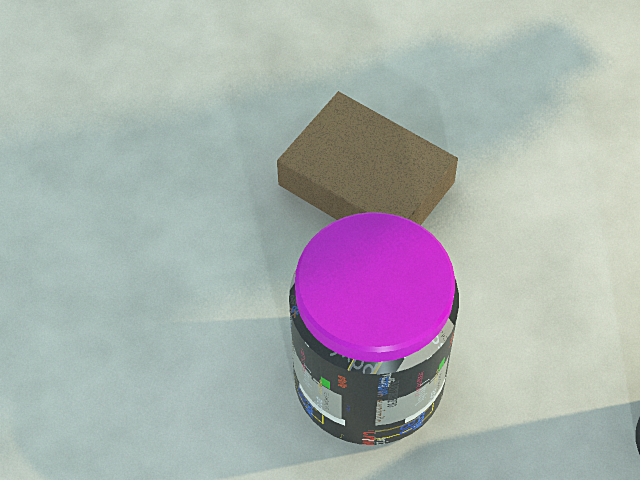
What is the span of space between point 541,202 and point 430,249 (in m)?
0.18

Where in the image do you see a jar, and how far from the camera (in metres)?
(372, 327), 0.624 metres

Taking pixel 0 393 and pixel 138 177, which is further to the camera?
pixel 138 177

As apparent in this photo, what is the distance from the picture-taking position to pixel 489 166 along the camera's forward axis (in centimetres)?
82.1

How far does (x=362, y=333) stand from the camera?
62.3cm

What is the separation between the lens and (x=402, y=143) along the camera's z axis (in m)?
0.80

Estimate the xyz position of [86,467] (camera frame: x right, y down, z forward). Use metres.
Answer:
(-0.134, 0.130, 0.716)

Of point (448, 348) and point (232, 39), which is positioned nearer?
point (448, 348)

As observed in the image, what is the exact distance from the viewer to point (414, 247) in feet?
2.13

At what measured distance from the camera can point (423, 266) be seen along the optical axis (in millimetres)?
642

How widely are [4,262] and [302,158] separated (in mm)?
199

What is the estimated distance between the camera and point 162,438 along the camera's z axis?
0.72 m

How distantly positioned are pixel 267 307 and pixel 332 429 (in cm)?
9.6

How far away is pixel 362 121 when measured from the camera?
804 mm

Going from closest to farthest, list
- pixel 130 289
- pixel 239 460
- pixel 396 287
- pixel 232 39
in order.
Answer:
pixel 396 287, pixel 239 460, pixel 130 289, pixel 232 39

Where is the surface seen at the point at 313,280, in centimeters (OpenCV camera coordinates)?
(-0.3, 2.1, 63.9)

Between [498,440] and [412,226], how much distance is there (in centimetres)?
15.0

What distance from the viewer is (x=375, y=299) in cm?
63.3
